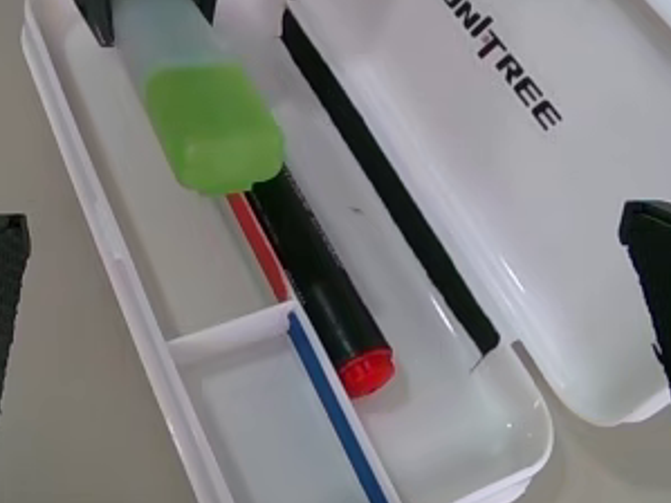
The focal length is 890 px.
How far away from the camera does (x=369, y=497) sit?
22.6cm

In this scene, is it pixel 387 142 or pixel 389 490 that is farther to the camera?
pixel 387 142

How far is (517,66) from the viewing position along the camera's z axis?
0.787 feet

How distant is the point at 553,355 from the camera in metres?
0.253

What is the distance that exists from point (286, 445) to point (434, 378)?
0.045 meters

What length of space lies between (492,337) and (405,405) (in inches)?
1.32

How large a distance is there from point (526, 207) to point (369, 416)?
0.233ft

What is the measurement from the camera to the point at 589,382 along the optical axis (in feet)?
0.811

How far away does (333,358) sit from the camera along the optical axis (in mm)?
229

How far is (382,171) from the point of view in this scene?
10.96 inches

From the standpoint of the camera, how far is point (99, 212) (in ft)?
0.801

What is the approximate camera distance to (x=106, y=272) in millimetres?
253

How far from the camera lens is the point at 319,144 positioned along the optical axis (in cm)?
28.5

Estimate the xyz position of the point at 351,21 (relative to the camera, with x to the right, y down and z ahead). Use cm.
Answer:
(0.5, -7.5, 28.5)

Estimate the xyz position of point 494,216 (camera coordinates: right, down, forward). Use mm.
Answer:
(45, -10, 259)

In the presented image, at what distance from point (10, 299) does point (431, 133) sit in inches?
7.57

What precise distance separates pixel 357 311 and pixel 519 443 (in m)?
0.055

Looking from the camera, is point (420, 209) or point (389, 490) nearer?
point (389, 490)

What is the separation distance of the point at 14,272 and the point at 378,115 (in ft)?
0.655

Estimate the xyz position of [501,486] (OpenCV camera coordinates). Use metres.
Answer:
(0.040, 0.057, 0.227)
